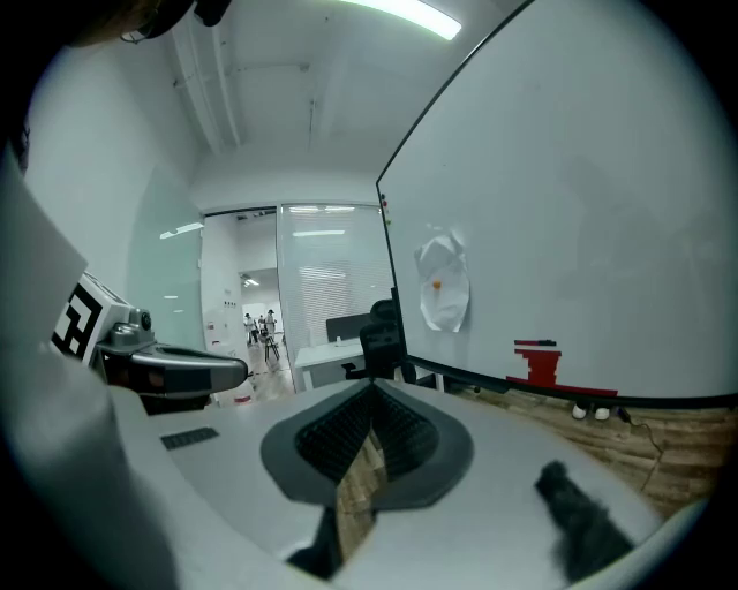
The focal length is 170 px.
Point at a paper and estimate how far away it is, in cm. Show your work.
Pixel: (444, 282)
Edge pixels: (438, 235), (448, 332)
Span in pixels = √((448 - 438)² + (332 - 235)²) = 98 px
True span ≈ 30.0 cm
Depth = focal length · true span / span in pixels = 170 · 30.0 / 98 = 52.0 cm
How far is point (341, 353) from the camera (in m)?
1.352
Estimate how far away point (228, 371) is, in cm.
11.4
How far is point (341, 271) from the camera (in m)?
1.933
